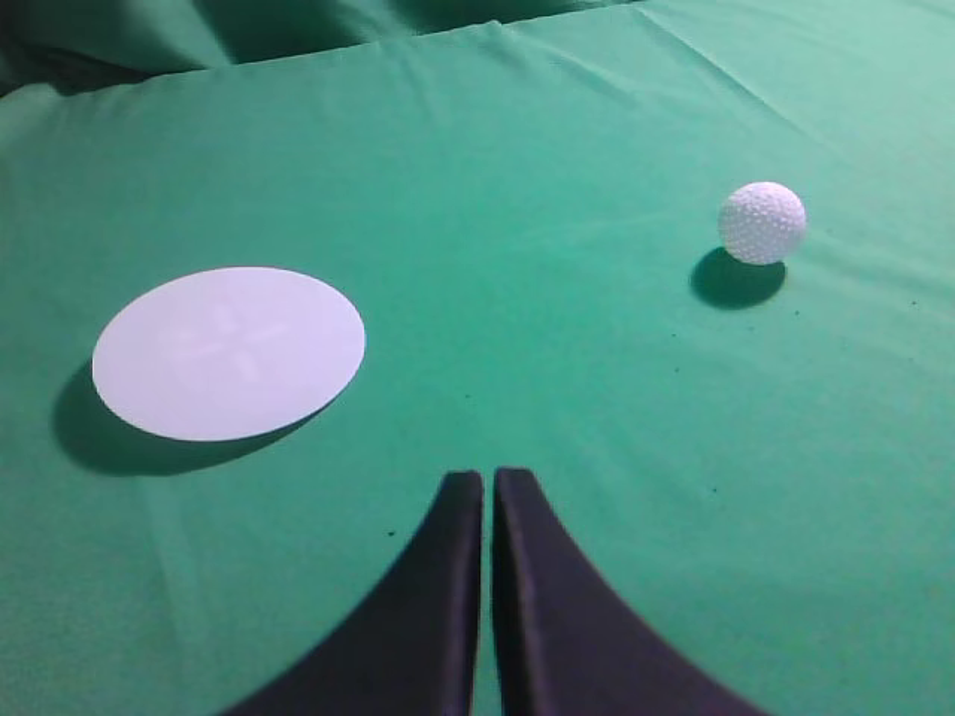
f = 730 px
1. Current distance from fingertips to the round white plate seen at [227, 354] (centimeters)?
24.5
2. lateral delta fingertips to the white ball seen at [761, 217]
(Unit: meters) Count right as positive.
0.128
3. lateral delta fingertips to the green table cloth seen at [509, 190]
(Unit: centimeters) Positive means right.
1.5
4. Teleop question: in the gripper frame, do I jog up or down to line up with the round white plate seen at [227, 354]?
down
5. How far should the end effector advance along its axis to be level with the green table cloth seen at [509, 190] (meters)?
0.348
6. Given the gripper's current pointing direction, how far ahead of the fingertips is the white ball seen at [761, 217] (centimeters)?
23.9
